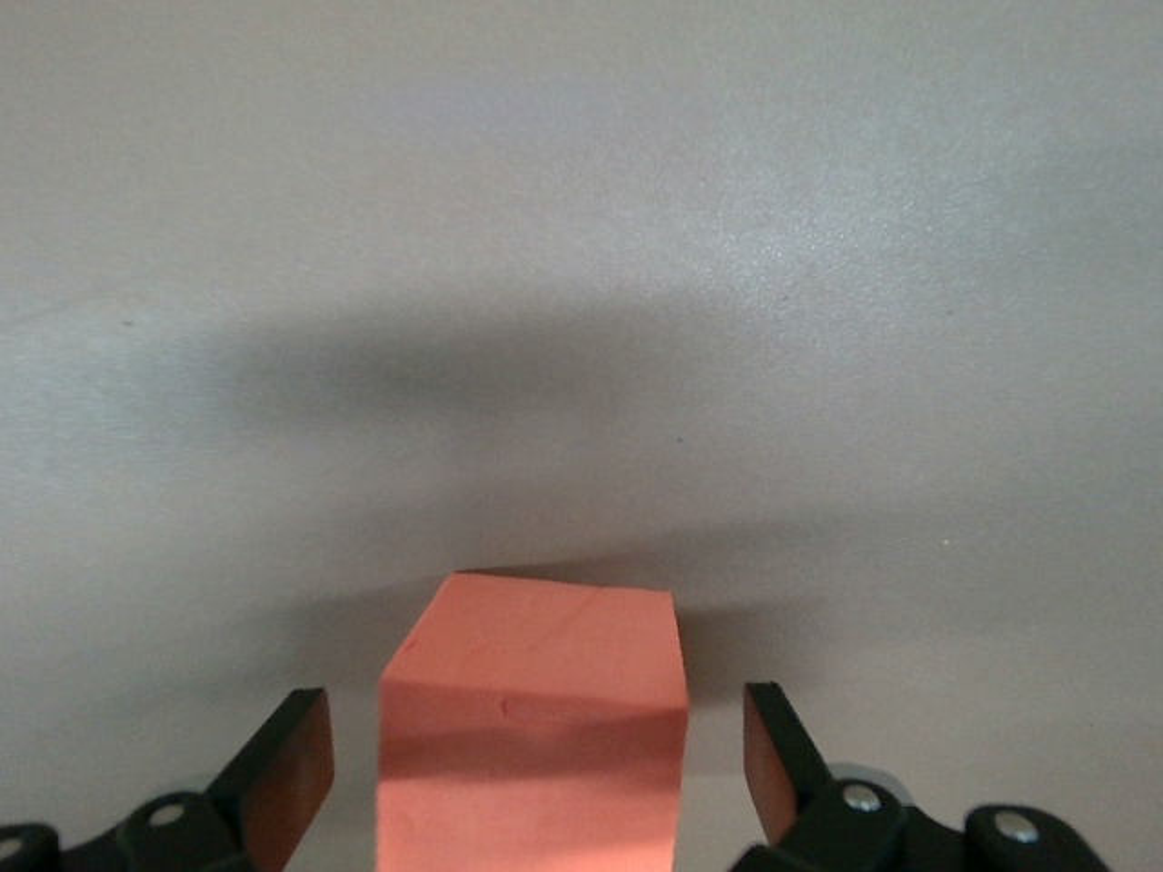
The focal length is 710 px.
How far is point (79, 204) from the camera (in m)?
0.18
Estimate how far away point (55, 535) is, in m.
0.20
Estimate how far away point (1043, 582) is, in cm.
19.1
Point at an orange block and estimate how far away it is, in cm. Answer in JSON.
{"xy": [535, 694], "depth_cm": 13.8}
